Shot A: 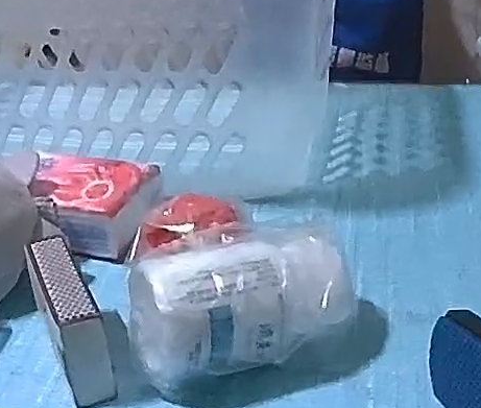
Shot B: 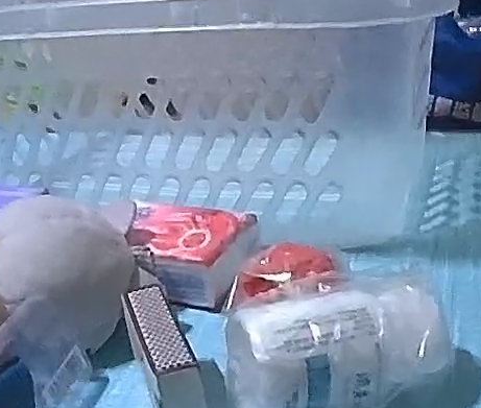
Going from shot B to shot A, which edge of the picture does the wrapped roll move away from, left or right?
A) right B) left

A

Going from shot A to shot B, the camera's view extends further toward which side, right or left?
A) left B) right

A

